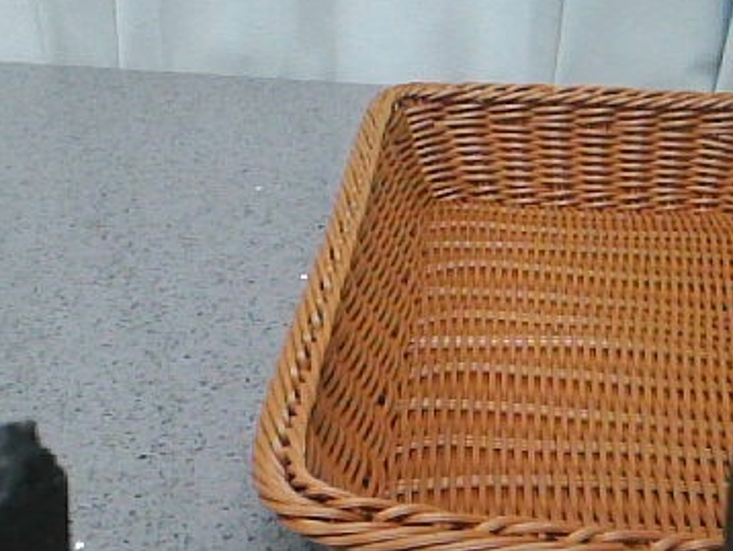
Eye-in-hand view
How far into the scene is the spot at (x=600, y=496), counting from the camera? Close to 35.6 centimeters.
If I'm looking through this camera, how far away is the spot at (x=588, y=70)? 70.7 centimeters or so.
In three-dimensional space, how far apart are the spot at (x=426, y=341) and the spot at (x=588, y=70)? 34.8 centimeters or so.
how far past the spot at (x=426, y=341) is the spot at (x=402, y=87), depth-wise 10.7 centimeters, approximately.
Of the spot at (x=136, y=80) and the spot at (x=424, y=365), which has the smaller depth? The spot at (x=424, y=365) is closer.
